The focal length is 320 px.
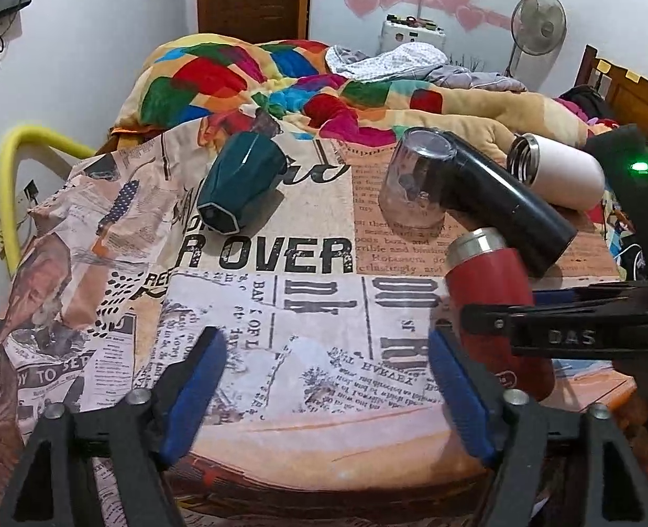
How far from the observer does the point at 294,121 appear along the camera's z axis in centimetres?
68.1

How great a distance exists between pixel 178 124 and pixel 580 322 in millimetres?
688

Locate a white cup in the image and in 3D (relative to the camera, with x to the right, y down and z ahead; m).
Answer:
(557, 172), at (0.283, -0.107, 0.304)

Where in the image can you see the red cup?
(494, 298)

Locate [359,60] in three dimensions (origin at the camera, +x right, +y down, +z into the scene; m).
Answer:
(0.115, -0.671, 0.912)

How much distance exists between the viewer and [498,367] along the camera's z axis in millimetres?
170

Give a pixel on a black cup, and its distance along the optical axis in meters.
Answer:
[509, 202], 0.276 meters

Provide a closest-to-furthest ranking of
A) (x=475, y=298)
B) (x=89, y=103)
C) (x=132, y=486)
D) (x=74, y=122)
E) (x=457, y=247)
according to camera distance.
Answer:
(x=132, y=486), (x=475, y=298), (x=457, y=247), (x=74, y=122), (x=89, y=103)

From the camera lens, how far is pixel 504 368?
6.64 inches

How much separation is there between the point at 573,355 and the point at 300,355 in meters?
0.179

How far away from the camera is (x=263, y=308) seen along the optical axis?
256 millimetres

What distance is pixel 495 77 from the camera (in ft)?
2.336

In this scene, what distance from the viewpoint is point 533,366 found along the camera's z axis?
165 millimetres

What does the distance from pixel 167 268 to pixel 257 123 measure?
0.279 meters

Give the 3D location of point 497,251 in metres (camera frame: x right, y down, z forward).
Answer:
(0.119, -0.007, 0.199)

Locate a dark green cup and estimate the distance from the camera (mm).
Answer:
(244,187), 276 mm

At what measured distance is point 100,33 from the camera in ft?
3.297

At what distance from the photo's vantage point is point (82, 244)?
351 millimetres

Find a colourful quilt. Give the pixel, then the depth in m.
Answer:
(274,78), 0.804 m

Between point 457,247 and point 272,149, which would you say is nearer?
point 457,247

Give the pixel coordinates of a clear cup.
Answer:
(416, 183)

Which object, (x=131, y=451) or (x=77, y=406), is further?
(x=77, y=406)

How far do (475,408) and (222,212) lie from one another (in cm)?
25.1
